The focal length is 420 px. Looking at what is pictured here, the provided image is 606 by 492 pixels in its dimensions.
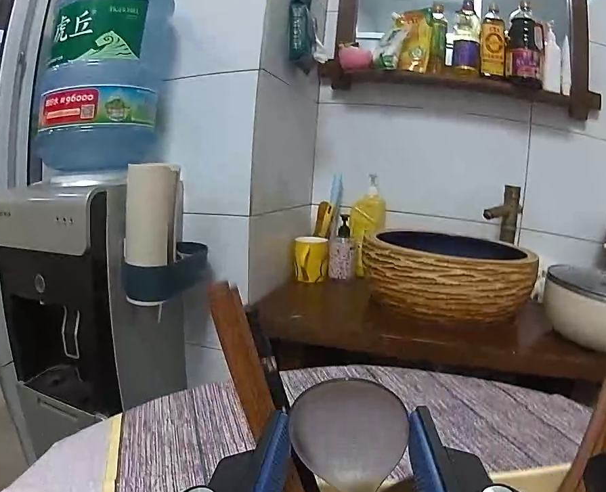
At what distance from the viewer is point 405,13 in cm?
96.5

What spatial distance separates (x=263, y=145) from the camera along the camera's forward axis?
2.754ft

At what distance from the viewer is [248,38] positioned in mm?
759

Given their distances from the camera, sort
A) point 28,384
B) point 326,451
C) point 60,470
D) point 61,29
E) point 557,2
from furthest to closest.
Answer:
point 557,2 → point 28,384 → point 61,29 → point 60,470 → point 326,451

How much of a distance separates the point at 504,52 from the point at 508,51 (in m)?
0.01

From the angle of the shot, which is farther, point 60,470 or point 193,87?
point 193,87

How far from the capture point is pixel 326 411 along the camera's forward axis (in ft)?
0.37

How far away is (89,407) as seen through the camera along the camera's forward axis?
68.6 centimetres

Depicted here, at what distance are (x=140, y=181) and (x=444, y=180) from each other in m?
0.77

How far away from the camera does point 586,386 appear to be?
0.61m

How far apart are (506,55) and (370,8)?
0.41 metres

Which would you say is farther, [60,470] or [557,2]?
[557,2]

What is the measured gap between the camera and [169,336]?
83.8cm

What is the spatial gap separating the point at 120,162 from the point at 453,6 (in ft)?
3.04

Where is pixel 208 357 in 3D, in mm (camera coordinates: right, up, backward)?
(-216, -245, -896)

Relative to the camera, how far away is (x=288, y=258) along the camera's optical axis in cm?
103.2

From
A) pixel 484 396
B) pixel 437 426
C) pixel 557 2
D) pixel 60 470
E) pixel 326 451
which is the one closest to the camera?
pixel 326 451

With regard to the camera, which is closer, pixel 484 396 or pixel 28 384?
pixel 484 396

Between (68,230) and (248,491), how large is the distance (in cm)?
64.8

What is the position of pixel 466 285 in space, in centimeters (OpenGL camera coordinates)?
(28.2, -6.3, -67.7)

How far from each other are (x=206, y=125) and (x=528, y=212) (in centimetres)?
82.8

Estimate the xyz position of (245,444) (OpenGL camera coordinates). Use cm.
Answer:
(-6.2, -19.6, -38.0)

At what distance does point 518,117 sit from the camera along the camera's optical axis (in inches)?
38.31
